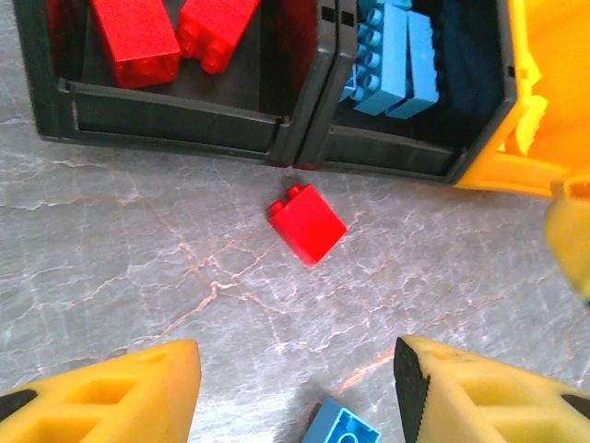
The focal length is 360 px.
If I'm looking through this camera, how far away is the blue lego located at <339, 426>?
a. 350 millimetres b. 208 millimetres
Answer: b
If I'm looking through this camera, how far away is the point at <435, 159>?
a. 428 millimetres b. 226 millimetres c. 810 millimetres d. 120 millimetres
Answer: b
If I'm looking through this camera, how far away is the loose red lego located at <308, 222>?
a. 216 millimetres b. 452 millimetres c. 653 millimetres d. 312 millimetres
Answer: a
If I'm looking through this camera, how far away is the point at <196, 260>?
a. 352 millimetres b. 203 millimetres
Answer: b
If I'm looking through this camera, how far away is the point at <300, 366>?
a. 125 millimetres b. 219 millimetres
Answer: b
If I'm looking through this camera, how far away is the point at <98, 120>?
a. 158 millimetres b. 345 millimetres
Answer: a
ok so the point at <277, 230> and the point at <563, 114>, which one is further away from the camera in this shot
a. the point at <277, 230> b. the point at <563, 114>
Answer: b
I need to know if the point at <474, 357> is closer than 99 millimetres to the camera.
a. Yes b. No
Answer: a
